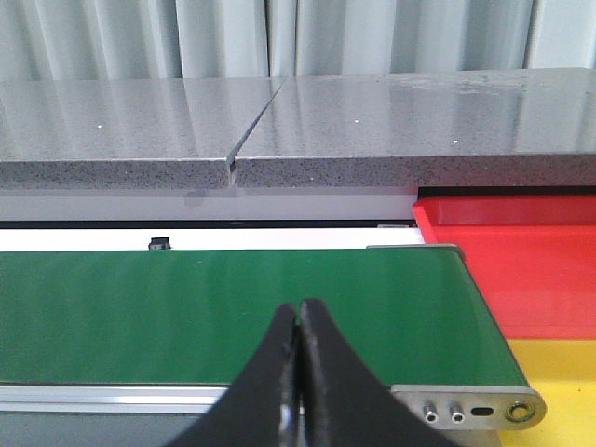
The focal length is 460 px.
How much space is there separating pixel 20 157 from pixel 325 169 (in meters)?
0.37

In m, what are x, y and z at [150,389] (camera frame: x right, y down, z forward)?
(-0.081, 0.099, 0.258)

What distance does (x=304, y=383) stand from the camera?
0.302ft

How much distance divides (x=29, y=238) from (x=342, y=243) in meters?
0.39

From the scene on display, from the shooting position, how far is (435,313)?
0.995ft

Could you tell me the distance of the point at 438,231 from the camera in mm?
547

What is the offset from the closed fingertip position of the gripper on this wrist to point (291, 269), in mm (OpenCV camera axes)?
(-6, 13, 242)

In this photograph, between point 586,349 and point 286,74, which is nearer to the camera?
point 586,349

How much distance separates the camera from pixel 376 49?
1.09 m

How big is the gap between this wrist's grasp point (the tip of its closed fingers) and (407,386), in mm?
156

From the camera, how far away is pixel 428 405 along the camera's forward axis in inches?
9.68

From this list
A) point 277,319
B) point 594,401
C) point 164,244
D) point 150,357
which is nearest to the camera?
point 277,319

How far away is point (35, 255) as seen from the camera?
1.292 ft

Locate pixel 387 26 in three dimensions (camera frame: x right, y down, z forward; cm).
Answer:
(21.2, -42.6, 105.8)

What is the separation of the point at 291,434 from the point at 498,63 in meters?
1.18

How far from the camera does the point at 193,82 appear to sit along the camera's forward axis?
3.476ft

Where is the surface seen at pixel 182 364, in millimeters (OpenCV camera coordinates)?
(-66, 89, 270)

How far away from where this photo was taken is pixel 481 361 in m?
0.26

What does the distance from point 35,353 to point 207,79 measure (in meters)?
0.91

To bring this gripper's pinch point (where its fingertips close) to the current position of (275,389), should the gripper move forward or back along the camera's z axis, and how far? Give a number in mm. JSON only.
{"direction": "back", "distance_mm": 42}

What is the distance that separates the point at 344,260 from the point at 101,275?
7.57 inches

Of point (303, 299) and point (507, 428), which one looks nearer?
point (507, 428)

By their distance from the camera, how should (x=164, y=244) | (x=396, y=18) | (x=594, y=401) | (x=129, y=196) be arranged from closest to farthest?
(x=594, y=401) → (x=164, y=244) → (x=129, y=196) → (x=396, y=18)

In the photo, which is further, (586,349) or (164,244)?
(164,244)

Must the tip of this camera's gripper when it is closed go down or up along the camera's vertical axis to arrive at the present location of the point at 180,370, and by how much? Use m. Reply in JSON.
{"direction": "down", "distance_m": 0.059}

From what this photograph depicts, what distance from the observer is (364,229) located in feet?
1.85

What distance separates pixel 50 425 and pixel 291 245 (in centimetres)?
31.3
